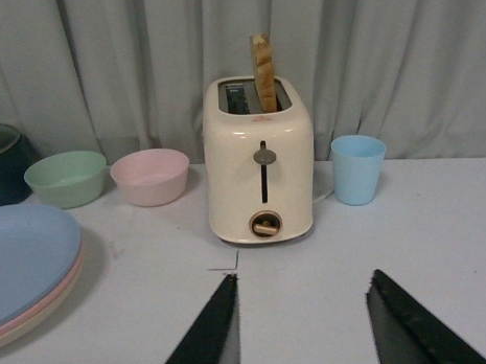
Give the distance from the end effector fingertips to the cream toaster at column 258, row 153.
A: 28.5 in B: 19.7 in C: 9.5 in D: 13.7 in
D
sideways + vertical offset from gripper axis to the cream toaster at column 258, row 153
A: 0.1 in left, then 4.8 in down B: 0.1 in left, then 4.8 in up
A
